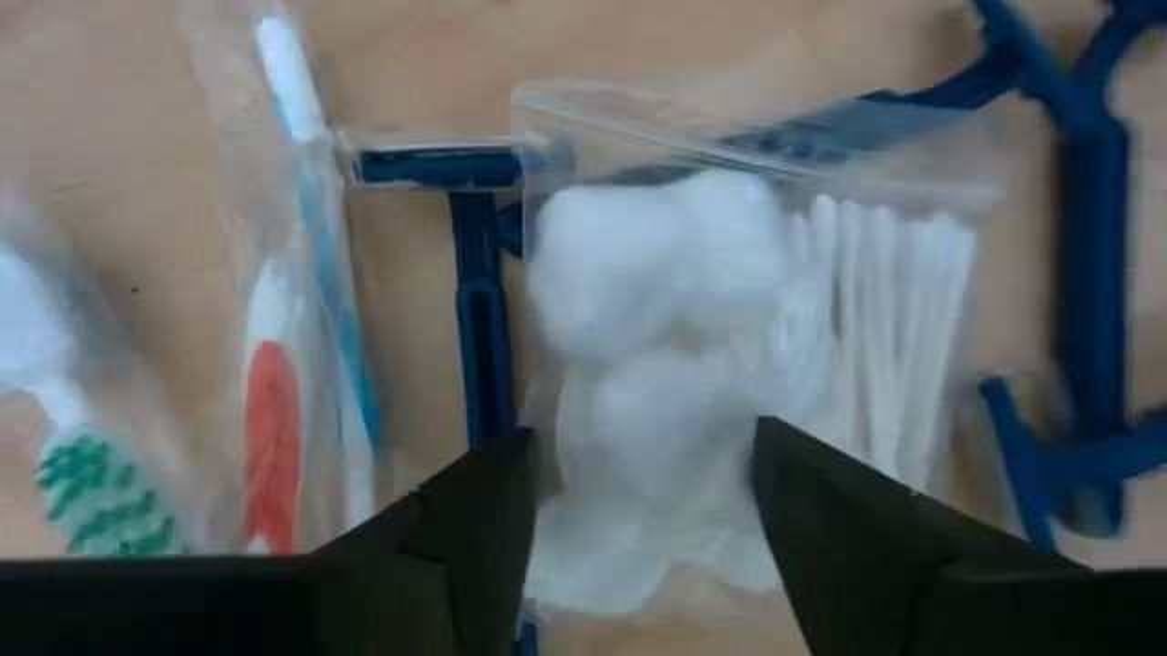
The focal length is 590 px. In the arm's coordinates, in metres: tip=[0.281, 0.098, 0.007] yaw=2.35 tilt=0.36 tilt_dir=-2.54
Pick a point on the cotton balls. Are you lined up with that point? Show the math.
Cotton balls: at (639, 365)
Where the gripper would land: (643, 436)
Gap right in the image: about -0.002 m
Gap up in the image: about 0.014 m
Image right, in the arm's axes = (cos(yaw), sin(yaw)) = (cos(2.35), sin(2.35)) = (-0.703, 0.711)
Image up, in the arm's axes = (-sin(yaw), cos(yaw)) = (-0.711, -0.703)
Move = gap right * image right + gap up * image up = -0.002 * (-0.703, 0.711) + 0.014 * (-0.711, -0.703) = (-0.009, -0.011) m
New position = tip + move = (0.281, 0.098) + (-0.009, -0.011) = (0.272, 0.087) m
Length of the move = sqrt((-0.009)^2 + (-0.011)^2) = 0.014 m
Lined up (within 0.02 m)? 0.014 < 0.02, so yes
